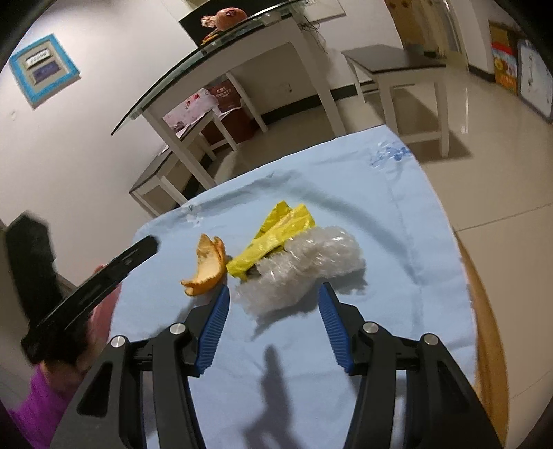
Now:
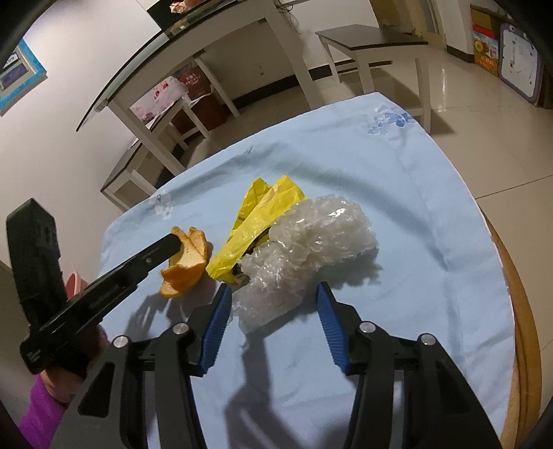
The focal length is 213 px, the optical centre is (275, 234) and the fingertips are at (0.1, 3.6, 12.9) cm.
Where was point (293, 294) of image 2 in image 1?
[292, 293]
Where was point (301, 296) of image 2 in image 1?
[298, 297]
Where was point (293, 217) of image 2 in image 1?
[305, 237]
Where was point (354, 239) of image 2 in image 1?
[346, 260]
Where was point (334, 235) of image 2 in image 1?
[331, 255]
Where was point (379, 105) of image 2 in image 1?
[383, 140]
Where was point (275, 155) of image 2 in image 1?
[291, 182]
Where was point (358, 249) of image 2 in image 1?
[347, 268]
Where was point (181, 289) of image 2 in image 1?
[203, 288]
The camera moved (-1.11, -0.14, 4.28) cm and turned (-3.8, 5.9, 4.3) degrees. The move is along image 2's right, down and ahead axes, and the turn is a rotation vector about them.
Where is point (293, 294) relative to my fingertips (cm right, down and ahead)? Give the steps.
In image 1: (292, 293)
Lens distortion: small
Corrected for the turn = (292, 293) rotated by (3.8, -5.9, -4.3) degrees = (274, 277)
Parallax in x = 274 − 293 = -19 px
Pixels from centre = 274 − 275 = -1 px
Depth = (focal length × move right − pixels from centre × move ahead) / parallax = (213 × (-1.11) − (-1) × 4.28) / (-19) = (-236.43 − (-4.28)) / (-19) = -232.15 / (-19) = 12.2 cm
Right of the camera = (x − centre x) × depth / focal length = (293 − 275) × 12.2 / 213 = 1.0 cm
Down from the camera = (y − centre y) × depth / focal length = (294 − 234) × 12.2 / 213 = 3.4 cm
From the fingertips = (right, down, depth) − fingertips = (1.0, 3.4, 12.2) − (0.1, 3.6, 12.9) = (0.9, -0.2, -0.7) cm
Between the fingers? yes
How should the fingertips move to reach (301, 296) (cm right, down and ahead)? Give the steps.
In image 1: (298, 297)
Lens distortion: small
Corrected for the turn = (298, 297) rotated by (3.8, -5.9, -4.3) degrees = (280, 281)
Parallax in x = 280 − 301 = -21 px
Pixels from centre = 280 − 275 = 5 px
Depth = (focal length × move right − pixels from centre × move ahead) / parallax = (213 × (-1.11) − 5 × 4.28) / (-21) = (-236.43 − 21.4) / (-21) = -257.83 / (-21) = 12.3 cm
Right of the camera ≈ 1.5 cm
Down from the camera ≈ 3.7 cm
From the fingertips = (right, down, depth) − fingertips = (1.5, 3.7, 12.3) − (0.1, 3.6, 12.9) = (1.4, 0.1, -0.6) cm
Between the fingers? yes
